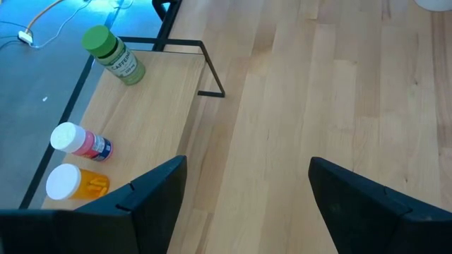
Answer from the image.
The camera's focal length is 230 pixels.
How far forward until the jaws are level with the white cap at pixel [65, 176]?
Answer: around 15.4 cm
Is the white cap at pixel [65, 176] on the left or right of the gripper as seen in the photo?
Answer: left
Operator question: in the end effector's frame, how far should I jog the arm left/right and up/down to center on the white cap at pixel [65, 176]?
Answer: left by 21.9 cm, down by 10.1 cm
